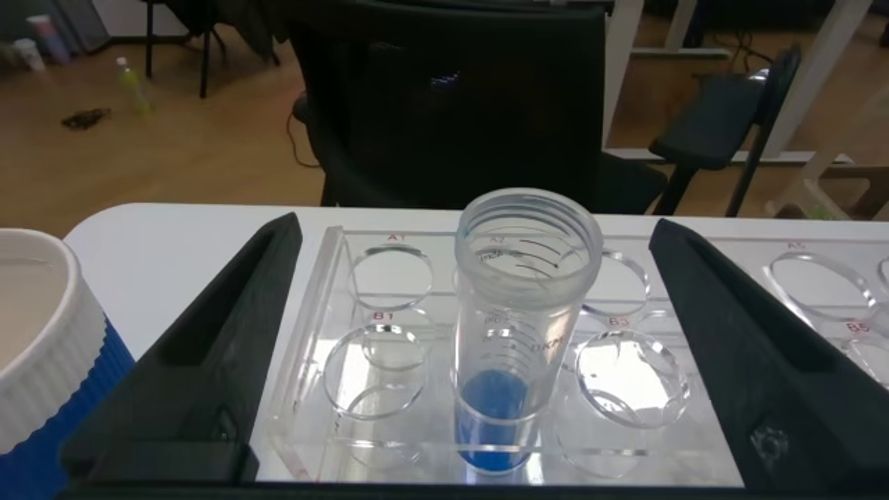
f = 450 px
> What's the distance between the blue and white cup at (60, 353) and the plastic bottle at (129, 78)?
Somewhere around 2.116 meters.
